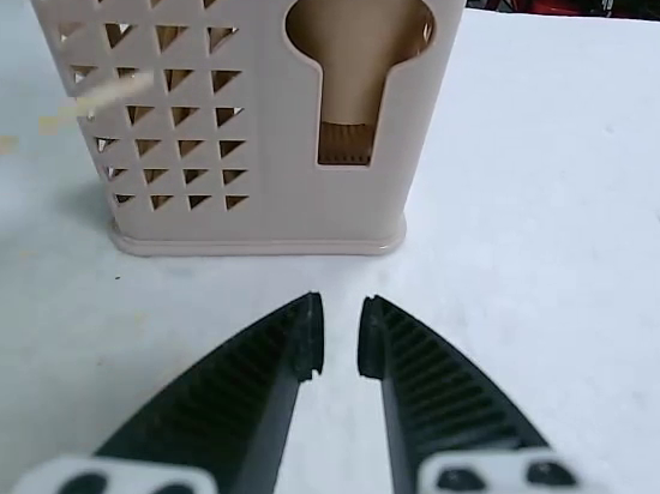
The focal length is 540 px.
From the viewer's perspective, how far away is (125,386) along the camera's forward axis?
216 mm

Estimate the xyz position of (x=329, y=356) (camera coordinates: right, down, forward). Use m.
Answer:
(0.000, 0.046, 0.229)

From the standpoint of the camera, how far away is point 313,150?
0.672 feet

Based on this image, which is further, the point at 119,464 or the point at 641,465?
the point at 641,465

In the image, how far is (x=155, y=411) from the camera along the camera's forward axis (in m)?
0.10

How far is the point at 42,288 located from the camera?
0.24m

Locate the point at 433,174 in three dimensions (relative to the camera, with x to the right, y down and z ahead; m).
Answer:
(0.059, -0.041, 0.304)

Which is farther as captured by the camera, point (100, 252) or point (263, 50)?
point (100, 252)

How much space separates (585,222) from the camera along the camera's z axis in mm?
288

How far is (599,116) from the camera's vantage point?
1.149 feet

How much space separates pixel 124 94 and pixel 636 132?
31.3 cm

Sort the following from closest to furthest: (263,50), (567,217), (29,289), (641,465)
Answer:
(263,50) < (641,465) < (29,289) < (567,217)

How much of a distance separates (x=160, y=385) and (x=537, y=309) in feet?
0.55

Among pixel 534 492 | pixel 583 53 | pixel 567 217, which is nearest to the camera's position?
pixel 534 492

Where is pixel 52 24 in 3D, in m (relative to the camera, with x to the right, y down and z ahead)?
(-0.080, -0.064, 0.158)

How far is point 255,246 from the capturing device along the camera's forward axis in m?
0.25

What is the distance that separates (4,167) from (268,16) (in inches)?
7.70

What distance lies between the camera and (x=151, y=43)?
16.5cm

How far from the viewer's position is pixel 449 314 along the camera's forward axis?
246 millimetres

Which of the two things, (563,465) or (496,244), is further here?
(496,244)

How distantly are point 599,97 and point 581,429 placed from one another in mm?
245

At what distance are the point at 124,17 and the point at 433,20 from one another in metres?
0.09

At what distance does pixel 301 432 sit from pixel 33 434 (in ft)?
0.32
